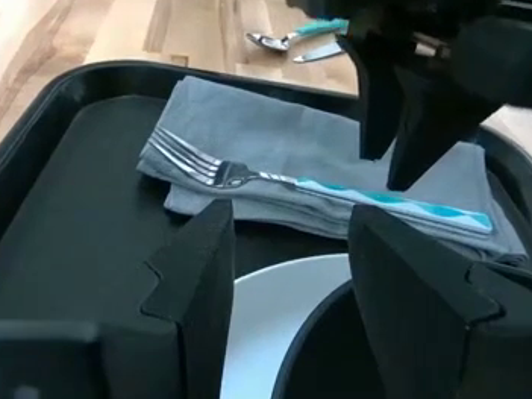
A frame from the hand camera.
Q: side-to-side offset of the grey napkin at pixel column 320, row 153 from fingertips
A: Right by 41 mm
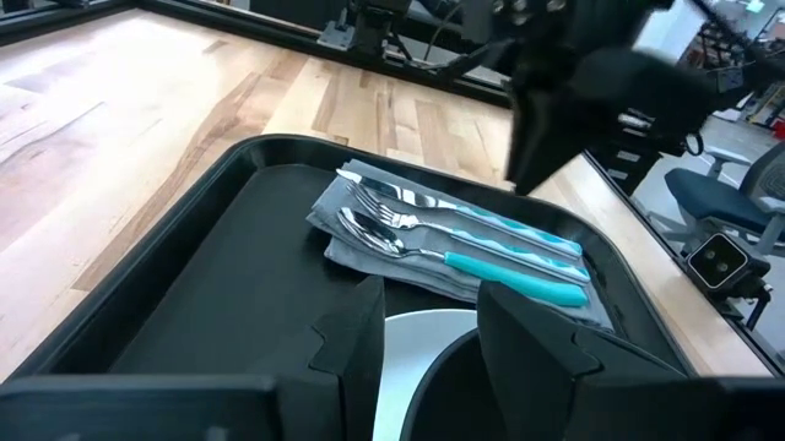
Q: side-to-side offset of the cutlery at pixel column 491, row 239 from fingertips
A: Right by 73 mm
